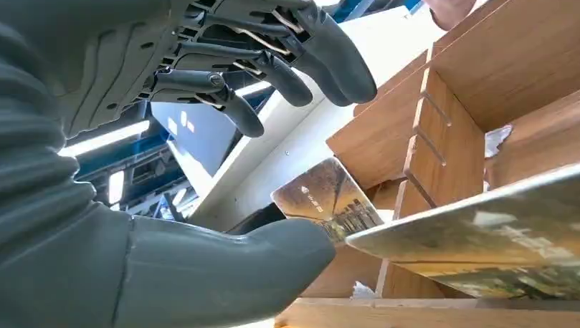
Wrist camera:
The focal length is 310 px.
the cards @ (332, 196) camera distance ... 5.0 inches
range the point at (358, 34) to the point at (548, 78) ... 10.8 inches
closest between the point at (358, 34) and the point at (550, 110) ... The point at (550, 110)
